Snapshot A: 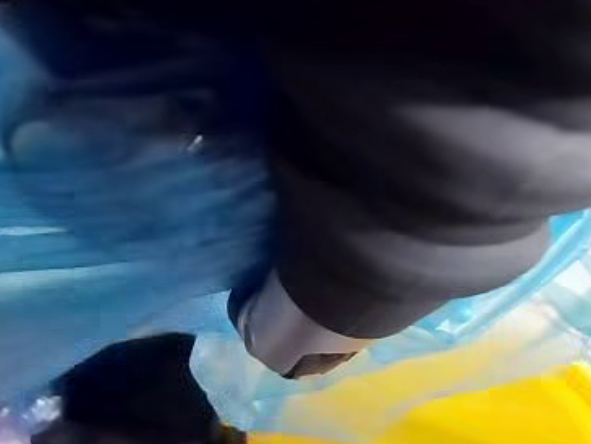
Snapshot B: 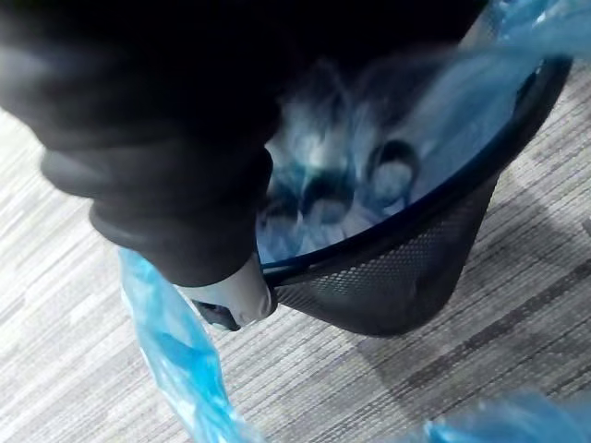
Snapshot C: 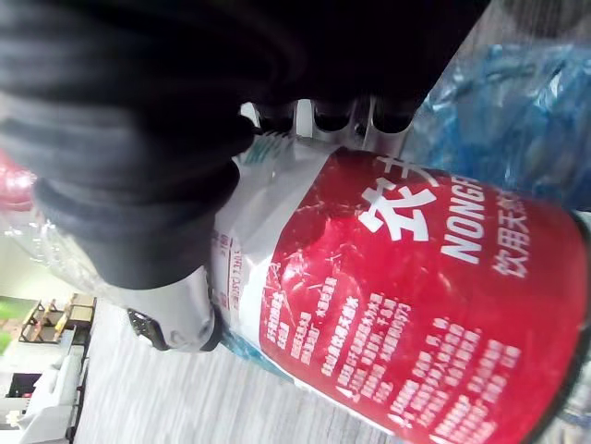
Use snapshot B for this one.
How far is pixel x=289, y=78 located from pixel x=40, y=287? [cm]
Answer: 95 cm
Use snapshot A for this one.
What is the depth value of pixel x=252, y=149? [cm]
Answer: 10 cm
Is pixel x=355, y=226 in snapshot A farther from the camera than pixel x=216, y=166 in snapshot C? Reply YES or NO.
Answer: YES
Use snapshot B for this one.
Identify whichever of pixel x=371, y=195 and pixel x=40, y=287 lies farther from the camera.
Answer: Pixel x=40, y=287
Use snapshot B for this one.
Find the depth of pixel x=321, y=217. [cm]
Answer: 13 cm
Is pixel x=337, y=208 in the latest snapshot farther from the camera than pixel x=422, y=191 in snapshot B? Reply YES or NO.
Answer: NO
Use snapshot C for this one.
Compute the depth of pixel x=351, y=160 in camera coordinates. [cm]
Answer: 7 cm
